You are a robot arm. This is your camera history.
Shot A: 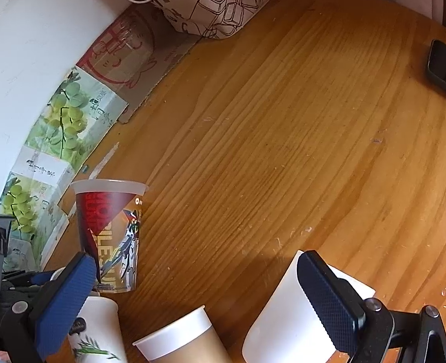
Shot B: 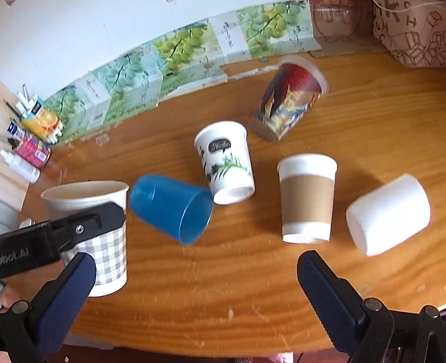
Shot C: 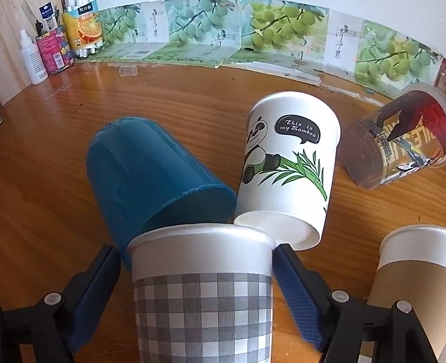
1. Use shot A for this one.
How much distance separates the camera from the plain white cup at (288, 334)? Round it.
approx. 0.13 meters
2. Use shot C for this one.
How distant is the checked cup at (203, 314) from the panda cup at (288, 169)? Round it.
approx. 0.08 meters
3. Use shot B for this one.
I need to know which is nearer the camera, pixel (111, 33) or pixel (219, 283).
pixel (219, 283)
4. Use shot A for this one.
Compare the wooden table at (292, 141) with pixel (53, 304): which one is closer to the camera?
pixel (53, 304)
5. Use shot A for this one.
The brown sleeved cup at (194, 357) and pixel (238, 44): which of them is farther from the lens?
pixel (238, 44)
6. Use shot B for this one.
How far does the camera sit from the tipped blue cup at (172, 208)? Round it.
approx. 0.27 meters
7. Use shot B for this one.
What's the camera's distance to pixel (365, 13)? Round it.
approx. 0.38 meters
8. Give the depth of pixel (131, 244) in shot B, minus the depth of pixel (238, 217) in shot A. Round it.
0.10 meters
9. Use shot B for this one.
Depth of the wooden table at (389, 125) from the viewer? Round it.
approx. 0.30 meters
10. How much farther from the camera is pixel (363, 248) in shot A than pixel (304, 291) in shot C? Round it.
0.09 meters
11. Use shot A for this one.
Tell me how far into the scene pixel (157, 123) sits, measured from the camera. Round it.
approx. 0.31 meters
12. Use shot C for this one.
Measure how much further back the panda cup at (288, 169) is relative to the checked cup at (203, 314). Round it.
approx. 0.05 meters
